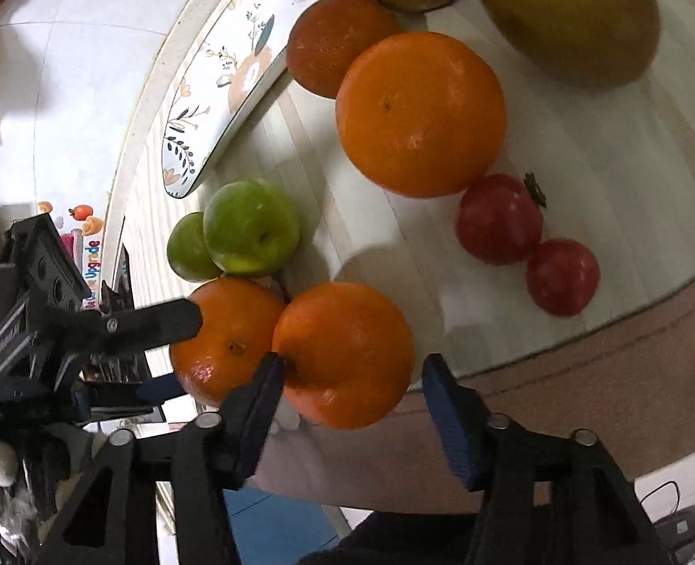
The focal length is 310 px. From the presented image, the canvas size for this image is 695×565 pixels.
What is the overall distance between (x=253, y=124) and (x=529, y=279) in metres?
0.202

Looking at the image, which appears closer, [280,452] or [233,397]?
[233,397]

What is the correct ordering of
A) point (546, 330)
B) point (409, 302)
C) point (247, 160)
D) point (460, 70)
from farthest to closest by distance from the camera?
point (247, 160)
point (409, 302)
point (546, 330)
point (460, 70)

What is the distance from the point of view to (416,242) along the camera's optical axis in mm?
128

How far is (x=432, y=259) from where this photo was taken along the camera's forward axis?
0.408 ft

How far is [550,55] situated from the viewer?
0.078 meters

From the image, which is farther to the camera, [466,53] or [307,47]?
[307,47]

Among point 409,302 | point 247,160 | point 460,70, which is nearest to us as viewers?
point 460,70

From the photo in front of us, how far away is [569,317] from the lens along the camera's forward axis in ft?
0.293

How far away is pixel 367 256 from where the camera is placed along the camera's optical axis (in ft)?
0.478

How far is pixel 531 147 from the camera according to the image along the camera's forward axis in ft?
0.303

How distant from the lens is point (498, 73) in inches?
3.70

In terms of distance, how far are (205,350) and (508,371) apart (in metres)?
0.131

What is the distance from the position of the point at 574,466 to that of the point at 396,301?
0.325 feet

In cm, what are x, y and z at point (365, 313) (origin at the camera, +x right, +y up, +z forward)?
(0.6, -1.1, 11.5)

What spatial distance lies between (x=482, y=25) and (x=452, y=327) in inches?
5.29

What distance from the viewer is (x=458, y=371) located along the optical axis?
0.393 feet

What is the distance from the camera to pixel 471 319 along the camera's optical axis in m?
0.115

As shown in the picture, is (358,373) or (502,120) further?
(358,373)

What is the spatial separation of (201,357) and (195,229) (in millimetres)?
87

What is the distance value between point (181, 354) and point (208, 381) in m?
0.020

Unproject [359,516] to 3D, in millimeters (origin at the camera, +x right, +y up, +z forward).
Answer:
(52, -1134, 1212)

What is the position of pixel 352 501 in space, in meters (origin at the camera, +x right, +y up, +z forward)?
(0.003, -0.143, 0.168)
